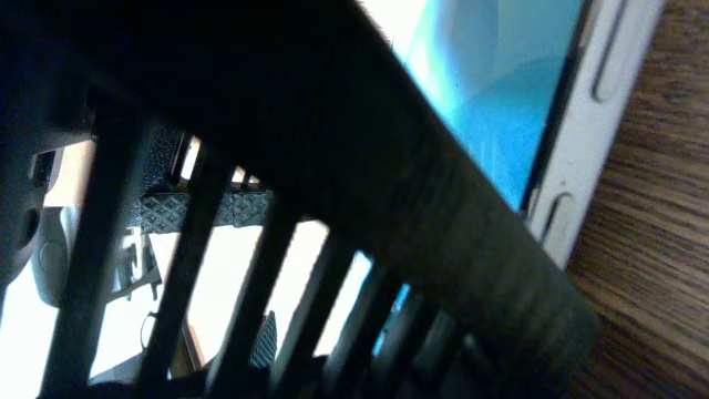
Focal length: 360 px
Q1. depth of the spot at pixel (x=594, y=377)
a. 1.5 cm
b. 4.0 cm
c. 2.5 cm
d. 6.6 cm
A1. d. 6.6 cm

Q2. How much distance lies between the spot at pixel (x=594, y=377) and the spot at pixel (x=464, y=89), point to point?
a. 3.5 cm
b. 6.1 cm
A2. b. 6.1 cm

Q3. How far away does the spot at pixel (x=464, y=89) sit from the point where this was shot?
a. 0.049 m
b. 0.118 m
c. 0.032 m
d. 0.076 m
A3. d. 0.076 m

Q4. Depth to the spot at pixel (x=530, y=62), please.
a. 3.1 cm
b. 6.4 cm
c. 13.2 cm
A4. b. 6.4 cm

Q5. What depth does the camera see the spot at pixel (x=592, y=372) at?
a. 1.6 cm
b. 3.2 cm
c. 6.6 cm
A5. c. 6.6 cm

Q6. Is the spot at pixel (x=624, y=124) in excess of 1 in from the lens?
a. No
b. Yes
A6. b. Yes

